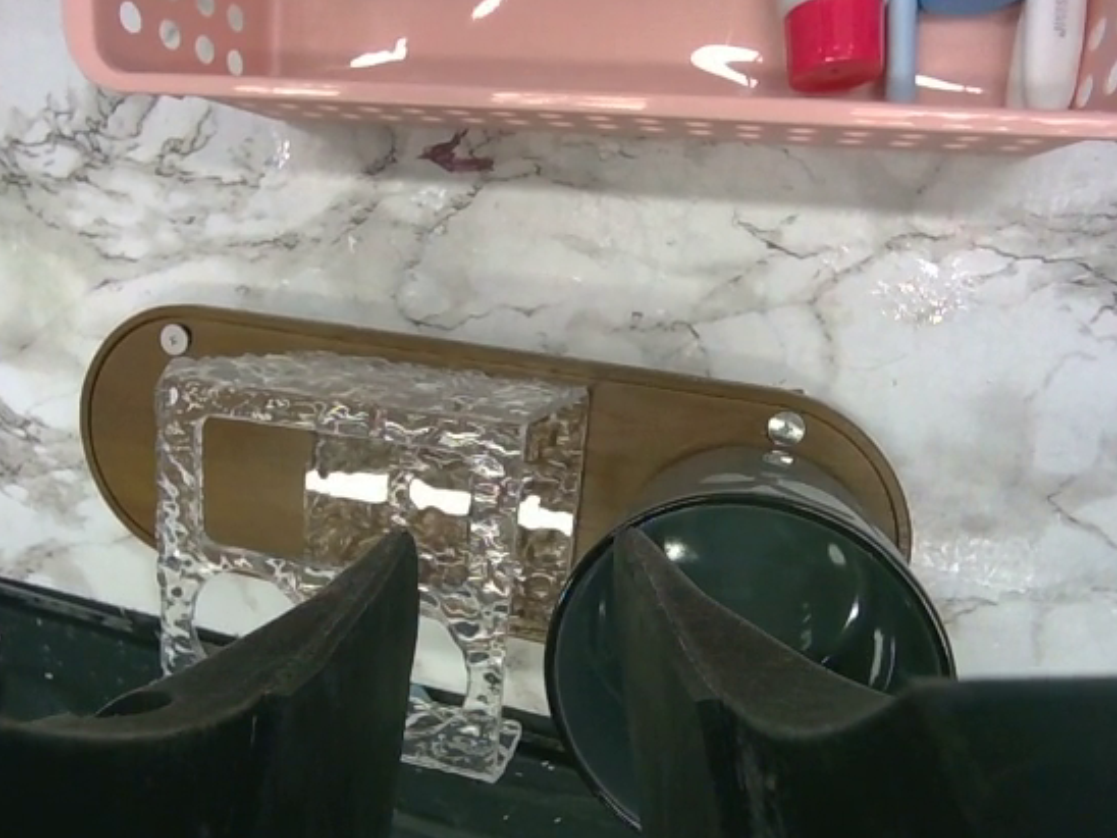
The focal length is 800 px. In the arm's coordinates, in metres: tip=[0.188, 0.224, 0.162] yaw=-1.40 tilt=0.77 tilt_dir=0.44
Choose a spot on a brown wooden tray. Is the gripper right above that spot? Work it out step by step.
Brown wooden tray: at (651, 416)
Where the gripper would land: (622, 455)
Offset right in the picture ≈ 0.009 m
Offset up in the picture ≈ 0.013 m
Picture right, in the arm's axes = (cos(yaw), sin(yaw)) = (cos(-1.40), sin(-1.40)) = (0.170, -0.985)
Picture up, in the arm's axes = (-sin(yaw), cos(yaw)) = (0.985, 0.170)
Move = offset right × picture right + offset up × picture up = 0.009 × (0.170, -0.985) + 0.013 × (0.985, 0.170) = (0.014, -0.007) m
Target = tip + move = (0.188, 0.224) + (0.014, -0.007) = (0.202, 0.217) m
Distance to move = √(0.014² + (-0.007)²) = 0.016 m
Lined up (within 0.02 m)? 0.016 < 0.02, so yes
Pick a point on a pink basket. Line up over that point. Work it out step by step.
Pink basket: at (651, 41)
Where the gripper would land: (622, 455)
Offset right in the picture ≈ 0.006 m
Offset up in the picture ≈ 0.136 m
Picture right, in the arm's axes = (cos(yaw), sin(yaw)) = (cos(-1.40), sin(-1.40)) = (0.170, -0.985)
Picture up, in the arm's axes = (-sin(yaw), cos(yaw)) = (0.985, 0.170)
Move = offset right × picture right + offset up × picture up = 0.006 × (0.170, -0.985) + 0.136 × (0.985, 0.170) = (0.135, 0.017) m
Target = tip + move = (0.188, 0.224) + (0.135, 0.017) = (0.323, 0.241) m
Distance to move = √(0.135² + 0.017²) = 0.136 m
Lined up before moving (within 0.02 m)? 0.136 ≥ 0.02, so no
